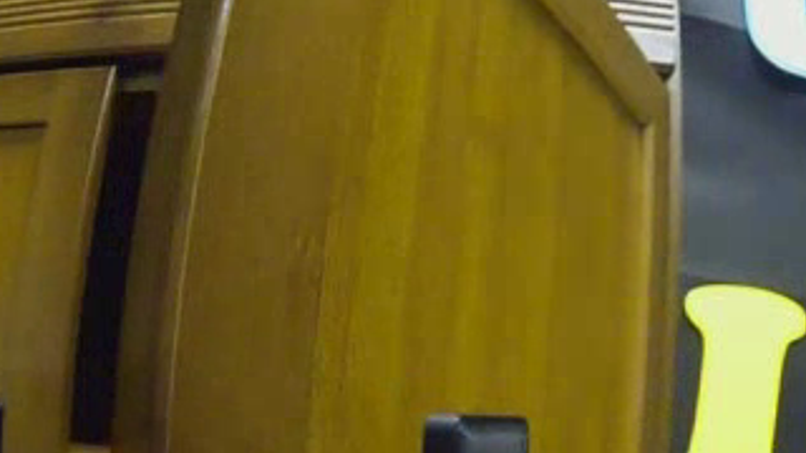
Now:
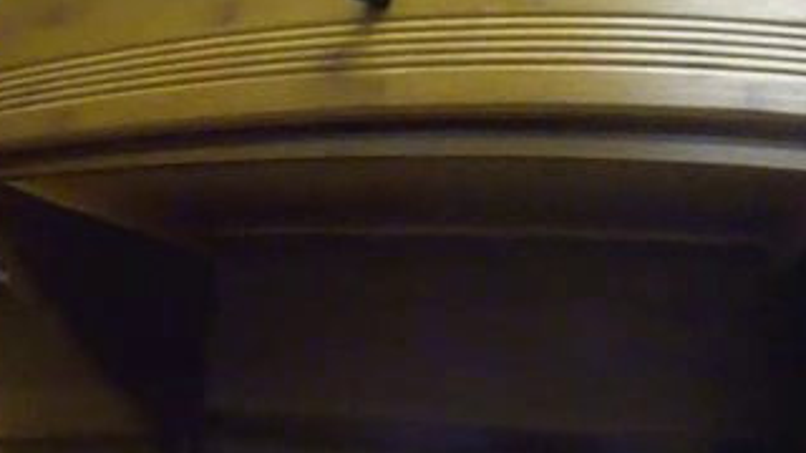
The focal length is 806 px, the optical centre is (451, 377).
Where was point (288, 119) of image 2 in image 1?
[57, 61]
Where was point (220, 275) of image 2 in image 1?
hidden
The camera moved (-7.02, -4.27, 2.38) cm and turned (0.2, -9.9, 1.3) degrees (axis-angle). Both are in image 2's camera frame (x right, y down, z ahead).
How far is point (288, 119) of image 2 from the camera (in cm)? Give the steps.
Match in image 1: (57, 61)
Lens distortion: too large to triangulate
Depth by eye ≈ 38.1 cm
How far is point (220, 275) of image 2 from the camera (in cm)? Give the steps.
Match in image 1: hidden, so can't triangulate
Depth by eye ≈ 76.2 cm
